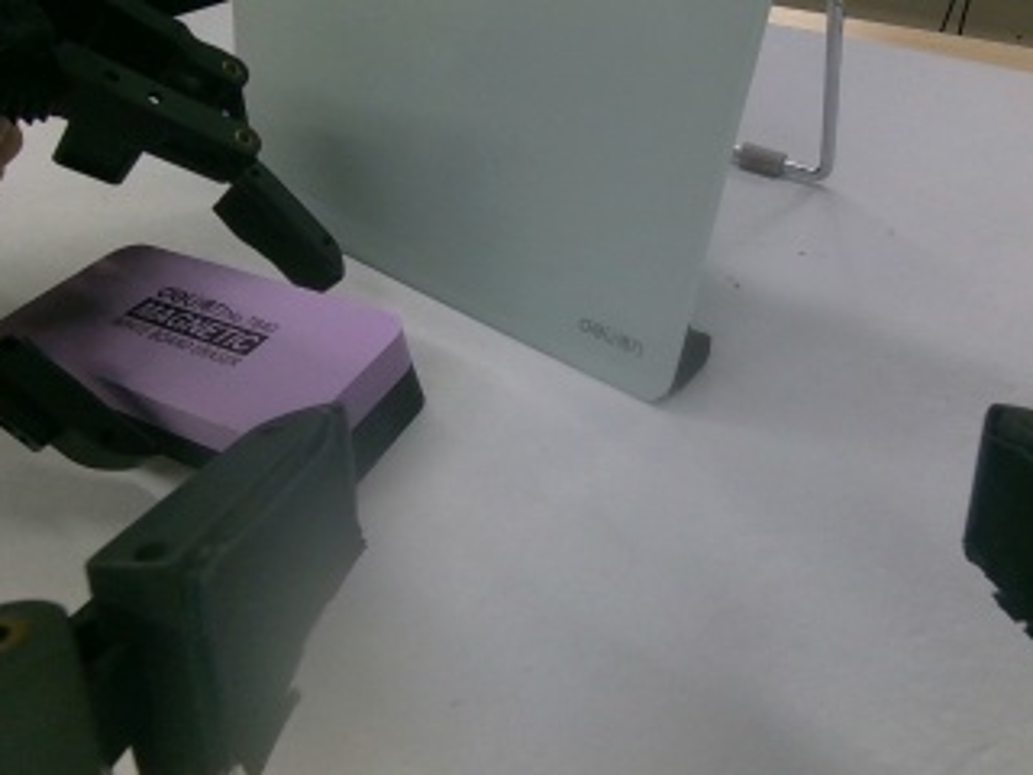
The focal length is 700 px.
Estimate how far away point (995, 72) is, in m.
0.355
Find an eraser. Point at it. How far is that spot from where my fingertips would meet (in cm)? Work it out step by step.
Where the fingertips would meet: at (651, 427), depth ≈ 11.2 cm
Eraser: at (211, 347), depth ≈ 17.8 cm
Forward = object depth − fingertip depth = 17.8 − 11.2 = 6.6 cm
Right of the fingertips ≈ -10.7 cm
Down from the fingertips ≈ -1.7 cm
Total distance = √(forward² + right² + down²) = √(6.6² + (-10.7)² + (-1.7)²) = 12.7 cm
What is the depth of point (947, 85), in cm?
34.5
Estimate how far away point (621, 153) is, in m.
0.179
